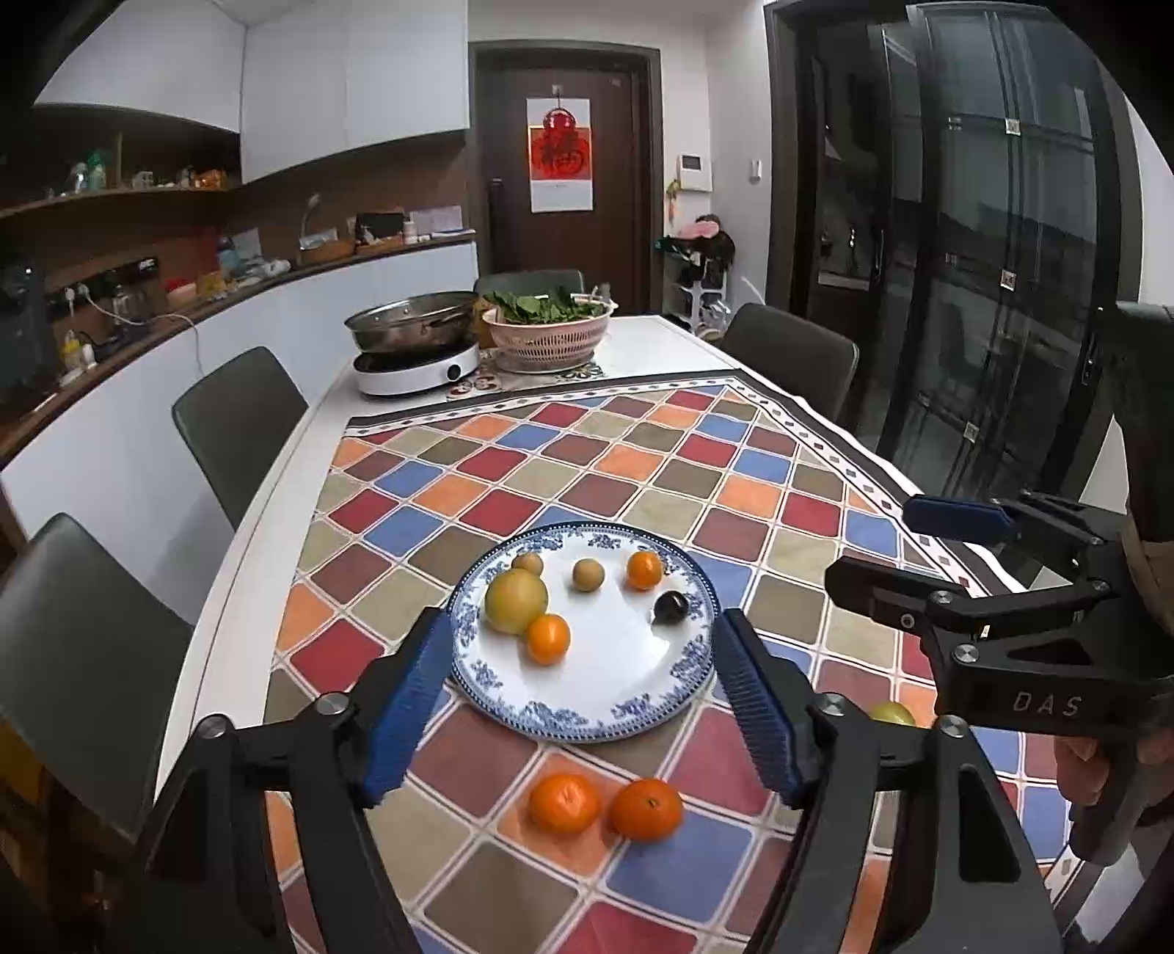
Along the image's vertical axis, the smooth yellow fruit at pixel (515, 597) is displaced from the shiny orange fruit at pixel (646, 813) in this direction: up.
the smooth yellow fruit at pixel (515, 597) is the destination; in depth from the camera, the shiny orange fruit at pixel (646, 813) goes farther
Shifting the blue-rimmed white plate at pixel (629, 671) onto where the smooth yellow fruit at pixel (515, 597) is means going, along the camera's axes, 8.3 centimeters left, 5.3 centimeters up and 1.1 centimeters forward.
